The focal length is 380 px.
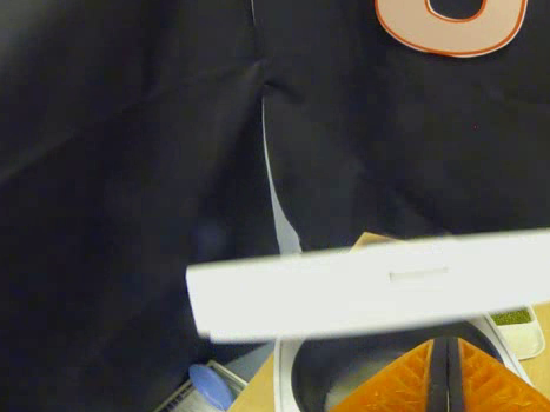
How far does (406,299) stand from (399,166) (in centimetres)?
63.1

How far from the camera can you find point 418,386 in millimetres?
104

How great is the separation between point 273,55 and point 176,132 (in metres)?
0.30

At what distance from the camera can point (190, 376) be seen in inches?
39.56

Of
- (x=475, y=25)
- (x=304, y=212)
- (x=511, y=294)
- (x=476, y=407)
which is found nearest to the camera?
(x=476, y=407)

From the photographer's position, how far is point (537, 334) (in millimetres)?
438

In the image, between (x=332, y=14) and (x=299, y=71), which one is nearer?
(x=332, y=14)

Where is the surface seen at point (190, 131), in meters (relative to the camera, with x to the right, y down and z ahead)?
(-0.189, -0.168, 0.775)

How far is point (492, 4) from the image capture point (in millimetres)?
430

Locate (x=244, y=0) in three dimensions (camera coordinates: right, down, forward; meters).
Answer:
(-0.120, -0.507, 0.747)

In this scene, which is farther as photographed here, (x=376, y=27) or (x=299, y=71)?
(x=299, y=71)

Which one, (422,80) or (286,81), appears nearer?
(422,80)

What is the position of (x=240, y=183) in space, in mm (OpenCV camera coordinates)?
(-88, -63, 952)

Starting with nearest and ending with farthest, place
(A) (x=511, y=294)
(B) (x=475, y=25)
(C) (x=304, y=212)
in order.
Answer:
(A) (x=511, y=294)
(B) (x=475, y=25)
(C) (x=304, y=212)

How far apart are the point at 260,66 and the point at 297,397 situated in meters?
0.80

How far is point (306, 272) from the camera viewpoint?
165mm

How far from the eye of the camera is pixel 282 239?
1.18 m

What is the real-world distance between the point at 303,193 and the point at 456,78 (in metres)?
0.56

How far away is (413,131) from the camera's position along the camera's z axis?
2.191 ft

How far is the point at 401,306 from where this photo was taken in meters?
0.16

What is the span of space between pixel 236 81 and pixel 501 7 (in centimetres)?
58.6

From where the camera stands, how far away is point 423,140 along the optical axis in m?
0.66

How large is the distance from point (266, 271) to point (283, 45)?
75.8 cm
